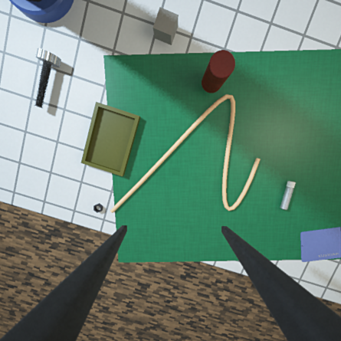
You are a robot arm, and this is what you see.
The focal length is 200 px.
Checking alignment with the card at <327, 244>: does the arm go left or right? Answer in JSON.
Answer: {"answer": "right"}
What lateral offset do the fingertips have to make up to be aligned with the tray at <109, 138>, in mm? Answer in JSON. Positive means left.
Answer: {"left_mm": 92}
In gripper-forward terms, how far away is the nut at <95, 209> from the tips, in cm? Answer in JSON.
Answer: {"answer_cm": 17.1}
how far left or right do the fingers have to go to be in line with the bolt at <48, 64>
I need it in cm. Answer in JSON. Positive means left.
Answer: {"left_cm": 16.6}
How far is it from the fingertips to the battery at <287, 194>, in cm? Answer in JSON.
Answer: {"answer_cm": 23.7}
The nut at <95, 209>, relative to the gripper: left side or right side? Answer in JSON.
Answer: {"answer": "left"}
